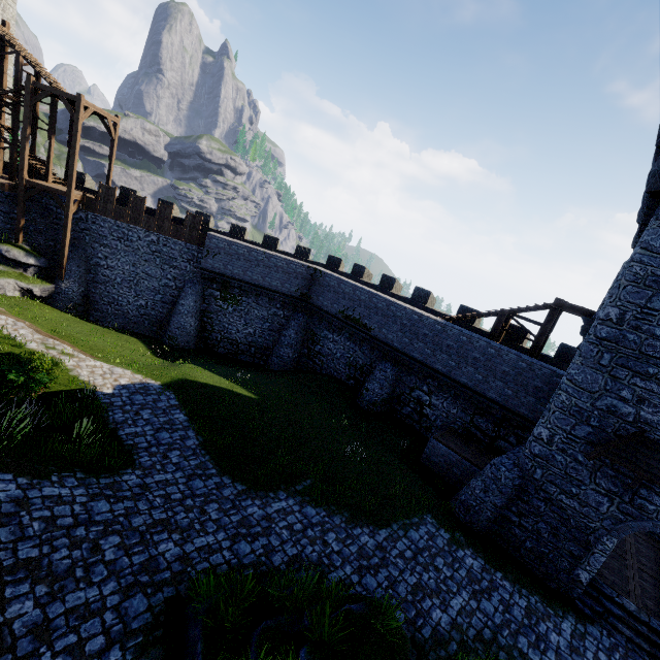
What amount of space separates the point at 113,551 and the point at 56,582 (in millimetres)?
1144

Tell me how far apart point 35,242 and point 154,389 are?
17.3m

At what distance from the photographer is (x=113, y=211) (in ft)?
76.6

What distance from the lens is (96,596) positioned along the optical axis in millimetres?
7000

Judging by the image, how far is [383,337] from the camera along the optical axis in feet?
68.1

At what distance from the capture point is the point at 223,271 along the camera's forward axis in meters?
24.4

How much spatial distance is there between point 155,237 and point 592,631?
3003 cm

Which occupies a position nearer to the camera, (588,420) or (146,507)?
(146,507)

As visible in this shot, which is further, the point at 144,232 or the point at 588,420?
the point at 144,232

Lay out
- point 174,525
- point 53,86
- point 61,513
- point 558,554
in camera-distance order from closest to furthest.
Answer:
point 61,513 → point 174,525 → point 558,554 → point 53,86

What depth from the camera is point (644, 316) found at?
10836mm

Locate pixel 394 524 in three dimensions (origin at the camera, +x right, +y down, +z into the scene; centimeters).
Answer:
(237, 715, 1213)

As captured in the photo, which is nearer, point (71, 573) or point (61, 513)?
point (71, 573)

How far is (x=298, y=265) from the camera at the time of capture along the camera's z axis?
24406 mm

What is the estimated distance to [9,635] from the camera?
6.02 meters

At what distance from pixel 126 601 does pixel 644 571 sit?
62.3 feet

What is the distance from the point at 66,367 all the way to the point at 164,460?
732 cm

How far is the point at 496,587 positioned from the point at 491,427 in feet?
24.9

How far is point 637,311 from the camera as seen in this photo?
1093 cm

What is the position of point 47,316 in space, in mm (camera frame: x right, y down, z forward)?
(-18015, -889, 21078)

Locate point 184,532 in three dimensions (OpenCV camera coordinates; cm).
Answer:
(-401, 557, 908)

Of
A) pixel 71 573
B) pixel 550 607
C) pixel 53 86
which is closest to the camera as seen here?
pixel 71 573

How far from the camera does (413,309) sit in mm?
19453
